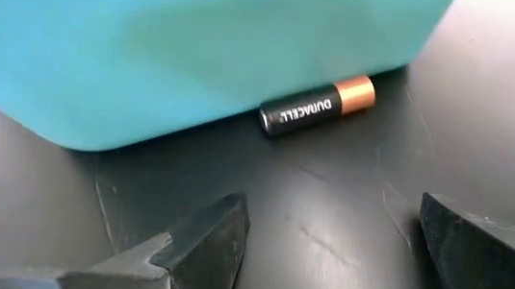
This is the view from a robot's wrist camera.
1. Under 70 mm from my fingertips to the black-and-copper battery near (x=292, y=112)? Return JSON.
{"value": true}
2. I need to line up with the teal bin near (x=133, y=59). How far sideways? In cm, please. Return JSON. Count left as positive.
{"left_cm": 5.5}
